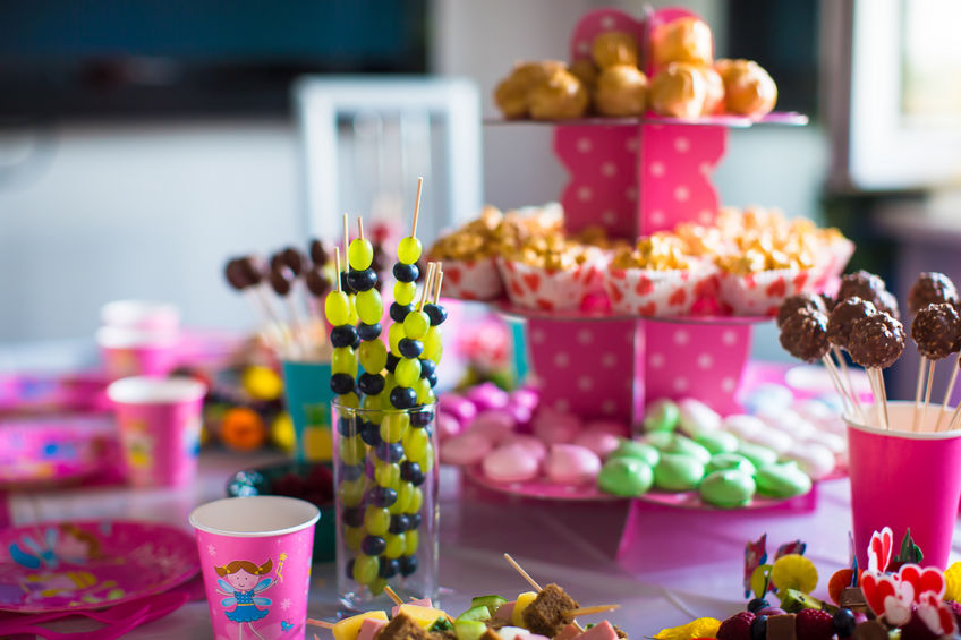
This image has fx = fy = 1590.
<question>Which would the camera see as farther away: the pink paper cup near (159,428) or the cake pop on stick near (877,351)?
A: the pink paper cup
B: the cake pop on stick</question>
<answer>A</answer>
<question>How far does the camera sit from the wooden skewer stick near (918,393)?
A: 2187 millimeters
B: 996 millimeters</question>
<answer>B</answer>
<question>Is the cupcake liner with red hearts near (658,290) more distant from the camera than 600 millimeters?
A: Yes
B: No</question>
<answer>A</answer>
<question>Pixel (372,367) vs pixel (137,412): is the first one nearer the camera?
A: No
B: Yes</question>
<answer>B</answer>
<question>Give me the range from the camera to the teal container.
A: 828 millimeters
B: 1213 millimeters</question>
<answer>B</answer>
<question>How far into the scene is pixel (699,274), counting from the camera?
A: 1107 millimeters
B: 526 millimeters
C: 2329 millimeters
D: 250 millimeters</question>
<answer>A</answer>
<question>Q: distance between the wooden skewer stick near (918,393) and the teal container near (309,407)?
A: 229 millimeters
B: 114 millimeters
C: 460 millimeters
D: 57 millimeters</question>
<answer>C</answer>
<question>Looking at this photo, what's the depth of pixel (600,223)?
A: 1233 millimeters
B: 2130 millimeters</question>
<answer>A</answer>
